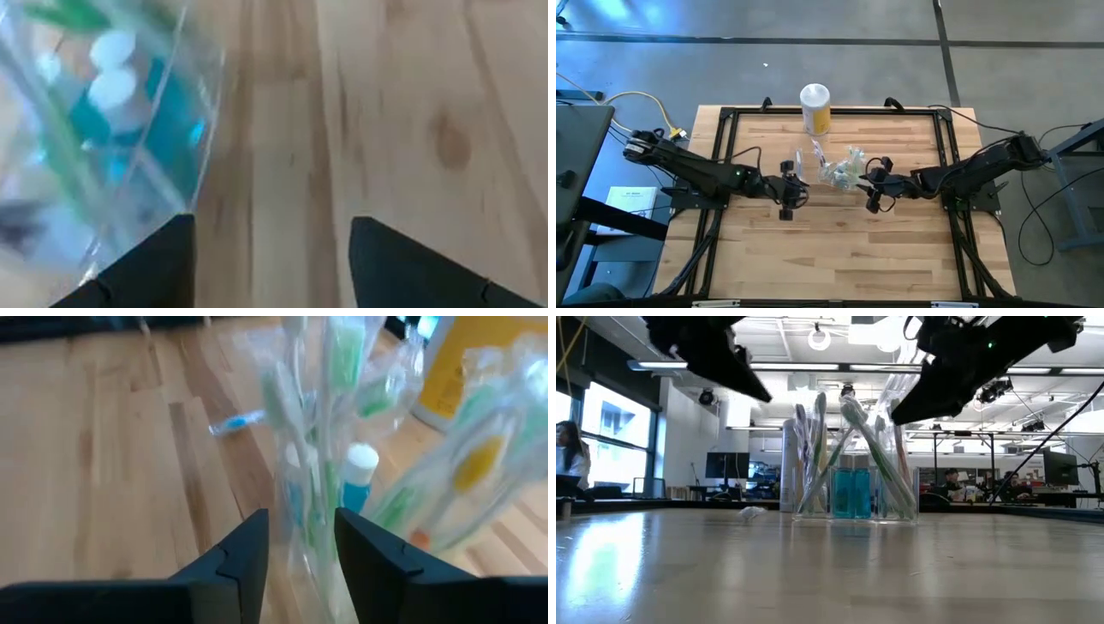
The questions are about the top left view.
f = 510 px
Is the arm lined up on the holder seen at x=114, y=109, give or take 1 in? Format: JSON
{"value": false}
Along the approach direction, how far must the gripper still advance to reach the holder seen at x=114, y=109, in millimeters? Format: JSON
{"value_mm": 122}
